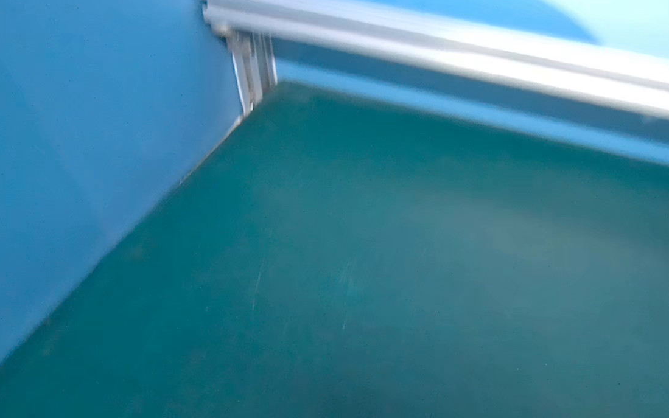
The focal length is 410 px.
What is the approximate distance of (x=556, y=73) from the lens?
0.318 meters

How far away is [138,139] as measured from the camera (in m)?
0.346

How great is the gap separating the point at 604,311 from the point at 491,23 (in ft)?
0.855

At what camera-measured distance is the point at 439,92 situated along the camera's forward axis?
0.412 metres

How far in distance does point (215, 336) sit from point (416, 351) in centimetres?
12.1

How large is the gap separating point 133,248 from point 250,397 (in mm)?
139

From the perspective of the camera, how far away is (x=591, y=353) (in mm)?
225

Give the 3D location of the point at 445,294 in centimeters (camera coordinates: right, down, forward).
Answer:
(7.5, 5.4, 26.1)

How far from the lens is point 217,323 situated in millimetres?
258

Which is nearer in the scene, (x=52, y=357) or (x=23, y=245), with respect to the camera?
(x=52, y=357)

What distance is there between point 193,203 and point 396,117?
0.201 m

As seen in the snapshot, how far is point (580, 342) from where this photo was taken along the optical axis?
23.1 centimetres

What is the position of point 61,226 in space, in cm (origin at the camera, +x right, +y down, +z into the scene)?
(-17.4, 1.3, 29.4)

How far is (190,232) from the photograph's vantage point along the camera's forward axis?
1.021 feet

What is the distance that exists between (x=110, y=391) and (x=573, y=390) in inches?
10.18

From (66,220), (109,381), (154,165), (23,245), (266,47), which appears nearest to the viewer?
(109,381)

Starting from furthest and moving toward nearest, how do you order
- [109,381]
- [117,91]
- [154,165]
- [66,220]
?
[154,165]
[117,91]
[66,220]
[109,381]

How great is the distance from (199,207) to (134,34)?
0.420 feet

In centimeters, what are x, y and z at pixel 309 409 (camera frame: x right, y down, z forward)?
(-1.2, 10.2, 21.8)

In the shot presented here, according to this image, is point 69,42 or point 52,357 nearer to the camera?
point 52,357

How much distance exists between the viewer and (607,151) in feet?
1.184

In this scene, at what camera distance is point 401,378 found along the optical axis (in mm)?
225

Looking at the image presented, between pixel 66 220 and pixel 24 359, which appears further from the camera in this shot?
pixel 66 220
